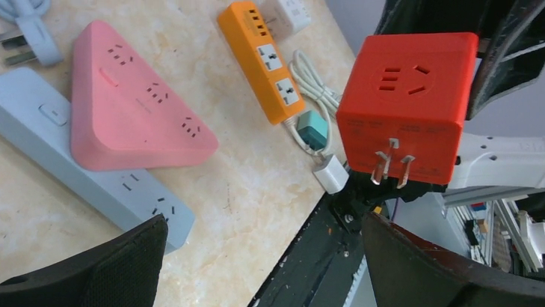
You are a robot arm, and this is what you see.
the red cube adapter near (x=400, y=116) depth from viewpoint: 6.0 in
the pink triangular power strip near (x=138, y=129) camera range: 9.7 in
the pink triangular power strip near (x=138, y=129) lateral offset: left 3.8 in
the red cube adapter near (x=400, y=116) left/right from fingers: right 2.5 in
